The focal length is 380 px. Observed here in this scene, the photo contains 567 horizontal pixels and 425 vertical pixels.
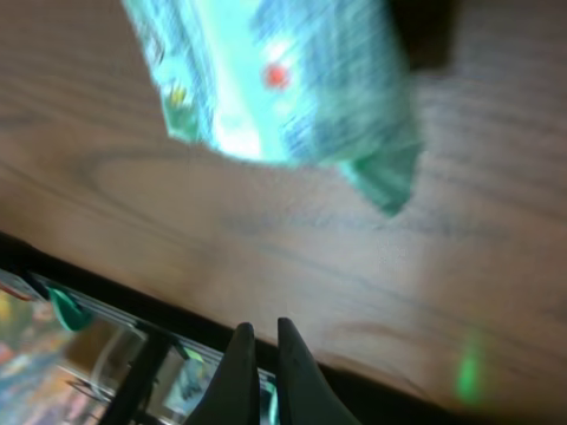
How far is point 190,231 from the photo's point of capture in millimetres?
208

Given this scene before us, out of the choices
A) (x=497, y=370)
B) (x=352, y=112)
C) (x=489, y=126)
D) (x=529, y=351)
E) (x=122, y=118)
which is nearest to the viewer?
(x=352, y=112)

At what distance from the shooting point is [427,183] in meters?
0.125

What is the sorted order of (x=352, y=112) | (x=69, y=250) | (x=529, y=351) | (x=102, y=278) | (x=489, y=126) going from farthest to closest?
1. (x=102, y=278)
2. (x=69, y=250)
3. (x=529, y=351)
4. (x=489, y=126)
5. (x=352, y=112)

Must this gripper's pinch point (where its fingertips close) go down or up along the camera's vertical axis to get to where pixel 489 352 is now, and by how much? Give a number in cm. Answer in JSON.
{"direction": "down", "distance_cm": 3.2}

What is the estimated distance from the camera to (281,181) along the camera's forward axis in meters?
0.149

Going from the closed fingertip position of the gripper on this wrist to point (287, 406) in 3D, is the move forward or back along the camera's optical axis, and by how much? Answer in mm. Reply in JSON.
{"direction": "back", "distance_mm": 38}

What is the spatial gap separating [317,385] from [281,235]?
0.116m

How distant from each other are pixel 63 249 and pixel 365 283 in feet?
0.891

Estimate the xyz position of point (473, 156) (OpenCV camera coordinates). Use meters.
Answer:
(0.053, -0.016, 0.112)

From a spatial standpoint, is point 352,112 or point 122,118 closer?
point 352,112

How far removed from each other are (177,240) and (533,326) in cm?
17.7

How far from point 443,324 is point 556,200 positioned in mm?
91

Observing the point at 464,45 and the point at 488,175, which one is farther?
the point at 488,175

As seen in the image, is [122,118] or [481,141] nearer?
[481,141]

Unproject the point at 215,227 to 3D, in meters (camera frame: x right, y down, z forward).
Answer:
(-0.035, 0.007, 0.194)

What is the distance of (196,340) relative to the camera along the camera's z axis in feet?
1.049

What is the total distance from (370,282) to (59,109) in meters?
0.163

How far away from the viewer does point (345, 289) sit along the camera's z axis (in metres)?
0.194

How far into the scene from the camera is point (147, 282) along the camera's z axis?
30.4cm

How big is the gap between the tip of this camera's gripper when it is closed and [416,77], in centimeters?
8.0

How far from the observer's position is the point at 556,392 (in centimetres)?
19.4

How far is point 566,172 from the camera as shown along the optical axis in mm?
106

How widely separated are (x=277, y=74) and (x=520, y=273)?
11.7 cm

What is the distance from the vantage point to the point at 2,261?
0.371 m

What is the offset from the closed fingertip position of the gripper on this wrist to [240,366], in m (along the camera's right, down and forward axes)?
(-0.001, -0.007, -0.026)

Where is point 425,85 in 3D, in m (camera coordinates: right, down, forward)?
(0.036, -0.032, 0.100)
